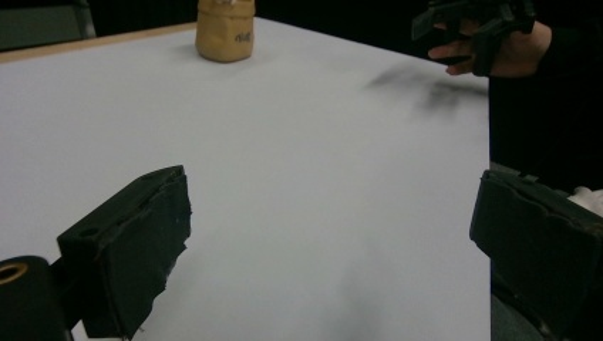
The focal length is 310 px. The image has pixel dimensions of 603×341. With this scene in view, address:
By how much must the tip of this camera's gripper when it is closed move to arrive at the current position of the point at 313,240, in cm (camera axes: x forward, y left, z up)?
(8.1, 0.2, -3.7)

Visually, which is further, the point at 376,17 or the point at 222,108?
the point at 376,17

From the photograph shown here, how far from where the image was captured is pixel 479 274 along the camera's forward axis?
0.19 meters

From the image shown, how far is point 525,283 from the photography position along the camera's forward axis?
73 mm

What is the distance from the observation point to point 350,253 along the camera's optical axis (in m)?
0.19

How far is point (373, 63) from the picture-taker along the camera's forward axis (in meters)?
0.53

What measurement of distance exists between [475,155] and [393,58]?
32.0cm

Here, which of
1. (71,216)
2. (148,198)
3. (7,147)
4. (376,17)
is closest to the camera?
(148,198)

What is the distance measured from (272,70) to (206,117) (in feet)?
0.56

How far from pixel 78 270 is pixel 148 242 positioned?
0.01m

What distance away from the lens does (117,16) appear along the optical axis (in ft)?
7.04

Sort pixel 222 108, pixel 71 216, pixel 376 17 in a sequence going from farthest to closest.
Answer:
pixel 376 17
pixel 222 108
pixel 71 216

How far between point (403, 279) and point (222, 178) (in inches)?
5.57

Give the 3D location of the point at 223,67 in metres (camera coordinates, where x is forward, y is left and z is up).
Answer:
(0.417, 0.105, 0.140)

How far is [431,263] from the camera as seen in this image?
192 millimetres

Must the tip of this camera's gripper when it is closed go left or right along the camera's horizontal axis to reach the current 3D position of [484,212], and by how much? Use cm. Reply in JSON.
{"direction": "right", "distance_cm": 4.3}

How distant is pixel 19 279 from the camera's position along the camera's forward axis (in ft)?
0.17

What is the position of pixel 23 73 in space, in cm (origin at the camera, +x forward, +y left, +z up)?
(32.6, 29.5, 10.4)

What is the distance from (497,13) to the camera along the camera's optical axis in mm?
361

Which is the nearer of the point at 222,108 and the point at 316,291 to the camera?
the point at 316,291

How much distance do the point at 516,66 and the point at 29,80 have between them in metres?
0.59

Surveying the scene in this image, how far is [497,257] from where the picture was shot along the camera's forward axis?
0.272 ft

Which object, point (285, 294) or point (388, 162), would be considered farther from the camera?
point (388, 162)

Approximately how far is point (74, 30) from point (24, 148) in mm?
1773

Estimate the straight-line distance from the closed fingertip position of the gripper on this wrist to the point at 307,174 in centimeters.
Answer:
13.7

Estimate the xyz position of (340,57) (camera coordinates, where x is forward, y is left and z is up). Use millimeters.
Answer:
(536, -68, 197)

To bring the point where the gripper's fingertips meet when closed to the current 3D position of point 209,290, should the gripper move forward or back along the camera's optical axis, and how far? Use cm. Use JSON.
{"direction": "forward", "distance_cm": 4.4}
